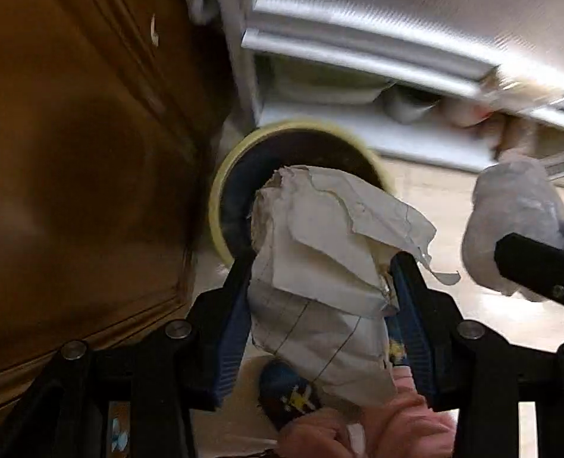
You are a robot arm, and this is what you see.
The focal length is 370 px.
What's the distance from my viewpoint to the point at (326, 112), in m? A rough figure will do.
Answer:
around 0.72 m
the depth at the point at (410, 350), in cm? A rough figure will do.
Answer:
around 9 cm
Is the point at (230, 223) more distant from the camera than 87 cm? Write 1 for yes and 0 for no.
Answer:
0
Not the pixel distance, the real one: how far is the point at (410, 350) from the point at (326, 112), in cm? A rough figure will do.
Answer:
around 68 cm
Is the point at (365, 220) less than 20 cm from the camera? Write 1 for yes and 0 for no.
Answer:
1
